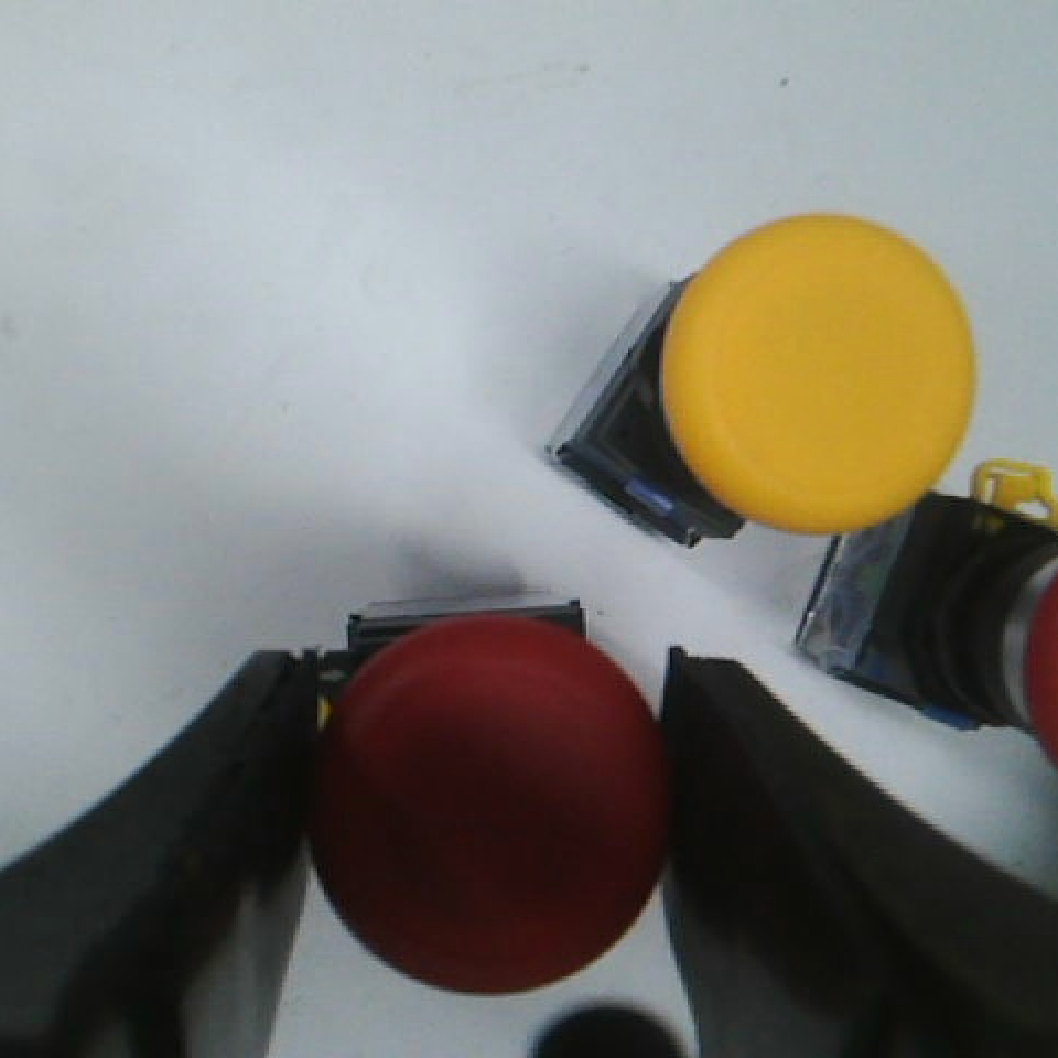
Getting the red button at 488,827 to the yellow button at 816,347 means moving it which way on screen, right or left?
Right
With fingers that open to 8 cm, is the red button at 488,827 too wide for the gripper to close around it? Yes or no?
No
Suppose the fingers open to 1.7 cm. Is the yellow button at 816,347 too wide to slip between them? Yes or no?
Yes
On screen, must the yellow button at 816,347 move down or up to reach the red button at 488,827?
Down
